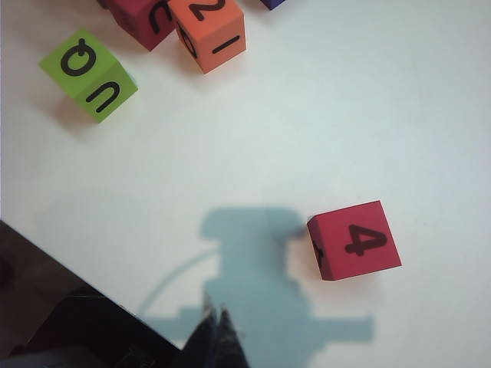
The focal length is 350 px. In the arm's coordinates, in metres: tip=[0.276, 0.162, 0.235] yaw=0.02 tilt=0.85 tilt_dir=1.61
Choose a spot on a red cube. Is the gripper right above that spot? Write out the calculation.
Red cube: at (354, 244)
Spot straight below the gripper: (246, 300)
Offset right in the image: about 0.081 m
Offset up in the image: about 0.041 m
Image right, in the arm's axes = (cos(yaw), sin(yaw)) = (cos(0.02), sin(0.02)) = (1.000, 0.020)
Image up, in the arm's axes = (-sin(yaw), cos(yaw)) = (-0.020, 1.000)
Move = offset right * image right + offset up * image up = 0.081 * (1.000, 0.020) + 0.041 * (-0.020, 1.000) = (0.080, 0.043) m
Goal = tip + move = (0.276, 0.162) + (0.080, 0.043) = (0.356, 0.205) m
Length of the move = sqrt(0.080^2 + 0.043^2) = 0.091 m
Lined up (within 0.02 m)? 0.091 >= 0.02, so no
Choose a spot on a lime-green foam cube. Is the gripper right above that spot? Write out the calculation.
Lime-green foam cube: at (84, 68)
Spot straight below the gripper: (246, 300)
Offset right in the image: about -0.141 m
Offset up in the image: about 0.187 m
Image right, in the arm's axes = (cos(yaw), sin(yaw)) = (cos(0.02), sin(0.02)) = (1.000, 0.020)
Image up, in the arm's axes = (-sin(yaw), cos(yaw)) = (-0.020, 1.000)
Move = offset right * image right + offset up * image up = -0.141 * (1.000, 0.020) + 0.187 * (-0.020, 1.000) = (-0.145, 0.184) m
Goal = tip + move = (0.276, 0.162) + (-0.145, 0.184) = (0.131, 0.346) m
Length of the move = sqrt((-0.145)^2 + 0.184^2) = 0.234 m
Lined up (within 0.02 m)? 0.234 >= 0.02, so no
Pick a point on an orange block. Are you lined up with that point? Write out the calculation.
Orange block: at (210, 28)
Spot straight below the gripper: (246, 300)
Offset right in the image: about -0.035 m
Offset up in the image: about 0.225 m
Image right, in the arm's axes = (cos(yaw), sin(yaw)) = (cos(0.02), sin(0.02)) = (1.000, 0.020)
Image up, in the arm's axes = (-sin(yaw), cos(yaw)) = (-0.020, 1.000)
Move = offset right * image right + offset up * image up = -0.035 * (1.000, 0.020) + 0.225 * (-0.020, 1.000) = (-0.040, 0.224) m
Goal = tip + move = (0.276, 0.162) + (-0.040, 0.224) = (0.236, 0.386) m
Length of the move = sqrt((-0.040)^2 + 0.224^2) = 0.228 m
Lined up (within 0.02 m)? 0.228 >= 0.02, so no
